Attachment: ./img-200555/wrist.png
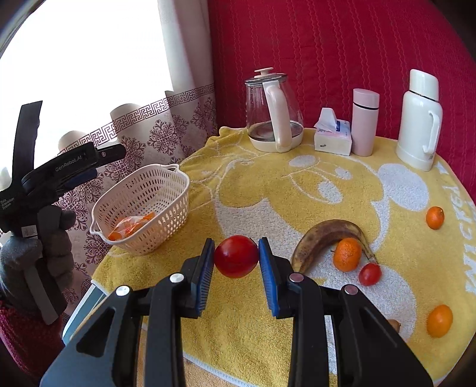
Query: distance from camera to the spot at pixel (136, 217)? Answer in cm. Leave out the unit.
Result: 23.0
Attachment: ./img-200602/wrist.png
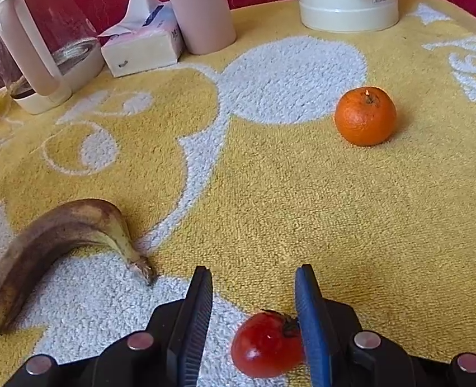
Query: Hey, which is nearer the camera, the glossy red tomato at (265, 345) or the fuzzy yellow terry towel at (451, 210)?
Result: glossy red tomato
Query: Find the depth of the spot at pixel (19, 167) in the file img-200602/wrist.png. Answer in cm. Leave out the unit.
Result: 30.0
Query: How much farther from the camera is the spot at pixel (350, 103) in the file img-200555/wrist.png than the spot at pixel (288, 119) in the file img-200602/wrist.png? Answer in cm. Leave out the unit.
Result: 34.9
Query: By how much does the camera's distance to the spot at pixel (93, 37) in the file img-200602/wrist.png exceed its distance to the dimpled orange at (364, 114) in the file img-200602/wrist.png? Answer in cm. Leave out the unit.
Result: 22.5
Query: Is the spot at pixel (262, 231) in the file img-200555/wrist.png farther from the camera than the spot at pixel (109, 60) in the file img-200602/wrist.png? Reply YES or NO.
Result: NO
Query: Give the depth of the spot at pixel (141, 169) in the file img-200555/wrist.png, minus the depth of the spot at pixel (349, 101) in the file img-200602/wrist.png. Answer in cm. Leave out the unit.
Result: 13.6
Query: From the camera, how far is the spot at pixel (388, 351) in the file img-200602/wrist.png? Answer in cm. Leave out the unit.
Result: 7.1
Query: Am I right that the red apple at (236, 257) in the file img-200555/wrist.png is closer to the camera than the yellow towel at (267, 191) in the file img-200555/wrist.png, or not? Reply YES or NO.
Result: YES
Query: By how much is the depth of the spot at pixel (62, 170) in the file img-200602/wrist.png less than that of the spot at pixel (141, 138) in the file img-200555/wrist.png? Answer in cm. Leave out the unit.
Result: 32.7
